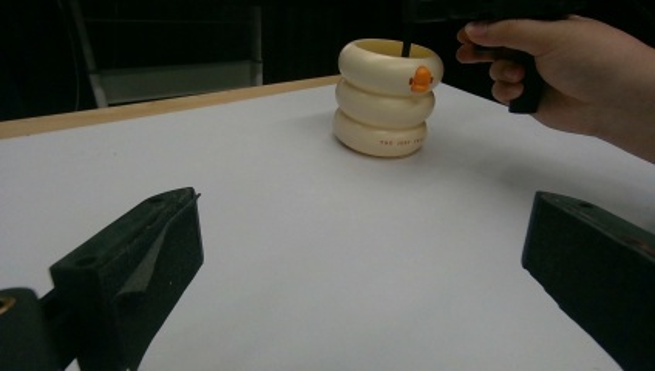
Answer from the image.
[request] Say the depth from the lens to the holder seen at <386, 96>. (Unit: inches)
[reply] 12.2 inches
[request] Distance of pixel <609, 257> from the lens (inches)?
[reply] 2.7 inches
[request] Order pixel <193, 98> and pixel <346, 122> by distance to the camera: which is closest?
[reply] pixel <346, 122>
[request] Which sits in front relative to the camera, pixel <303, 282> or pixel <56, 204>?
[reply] pixel <303, 282>
